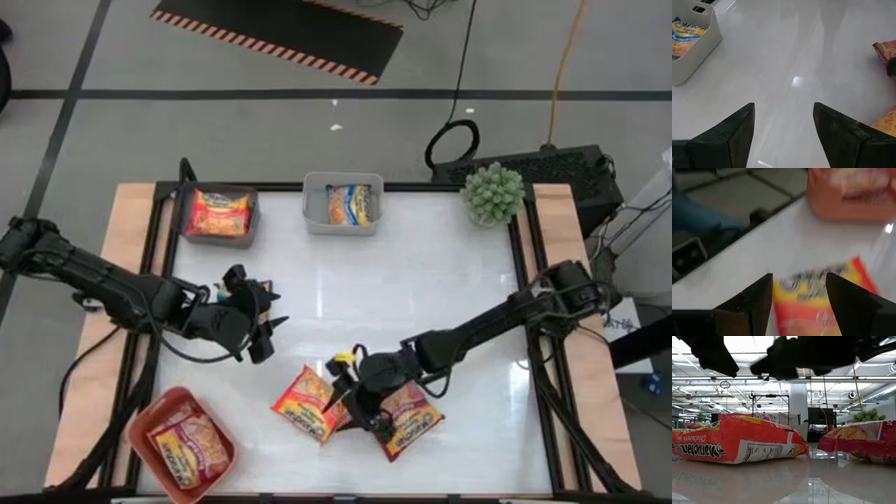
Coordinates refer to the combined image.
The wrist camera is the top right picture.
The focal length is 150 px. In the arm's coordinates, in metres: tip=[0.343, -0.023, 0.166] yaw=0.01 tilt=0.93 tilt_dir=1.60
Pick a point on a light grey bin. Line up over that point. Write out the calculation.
Light grey bin: pixel (697, 48)
Spot straight below the gripper: (782, 152)
Offset right in the image ≈ -0.178 m
Offset up in the image ≈ 0.203 m
Image right, in the arm's axes = (cos(yaw), sin(yaw)) = (cos(0.01), sin(0.01)) = (1.000, 0.010)
Image up, in the arm's axes = (-sin(yaw), cos(yaw)) = (-0.010, 1.000)
Move = offset right × image right + offset up × image up = -0.178 × (1.000, 0.010) + 0.203 × (-0.010, 1.000) = (-0.180, 0.201) m
New position = tip + move = (0.343, -0.023) + (-0.180, 0.201) = (0.163, 0.178) m
Length of the move = √((-0.180)² + 0.201²) = 0.270 m
Lined up before the move (within 0.02 m)? 0.270 ≥ 0.02, so no
